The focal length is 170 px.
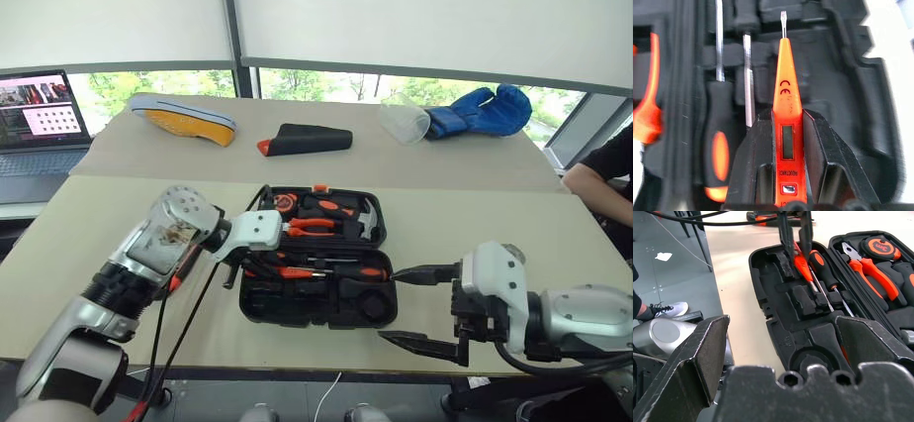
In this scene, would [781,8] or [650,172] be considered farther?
[781,8]

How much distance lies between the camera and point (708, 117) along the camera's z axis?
121 mm

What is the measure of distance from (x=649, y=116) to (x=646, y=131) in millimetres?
11

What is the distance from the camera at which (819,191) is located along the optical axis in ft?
0.213

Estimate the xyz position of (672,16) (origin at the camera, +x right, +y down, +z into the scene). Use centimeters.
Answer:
(-8.5, -7.6, 14.4)

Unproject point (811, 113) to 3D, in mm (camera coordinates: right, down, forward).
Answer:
(20, 3, 91)

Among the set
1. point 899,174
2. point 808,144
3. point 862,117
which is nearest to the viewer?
point 808,144

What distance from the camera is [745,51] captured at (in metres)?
0.137

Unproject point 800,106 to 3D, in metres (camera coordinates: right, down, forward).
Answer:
(0.015, 0.000, 0.093)

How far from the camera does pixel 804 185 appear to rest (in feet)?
0.278

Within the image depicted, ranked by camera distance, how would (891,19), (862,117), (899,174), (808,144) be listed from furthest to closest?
(891,19) > (862,117) > (899,174) > (808,144)

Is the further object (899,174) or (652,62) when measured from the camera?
(652,62)

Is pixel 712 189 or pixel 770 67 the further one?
pixel 770 67

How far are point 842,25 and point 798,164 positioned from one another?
0.115 meters

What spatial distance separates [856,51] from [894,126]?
5.8cm

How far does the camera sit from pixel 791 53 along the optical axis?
10.1 cm

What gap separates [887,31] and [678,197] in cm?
20.5

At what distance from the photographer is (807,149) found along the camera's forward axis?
0.266 feet

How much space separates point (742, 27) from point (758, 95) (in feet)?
0.199

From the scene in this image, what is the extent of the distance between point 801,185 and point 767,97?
0.066 m

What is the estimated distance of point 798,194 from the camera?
84 mm

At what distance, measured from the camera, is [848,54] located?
0.132 metres

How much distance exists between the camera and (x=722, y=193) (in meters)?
0.108
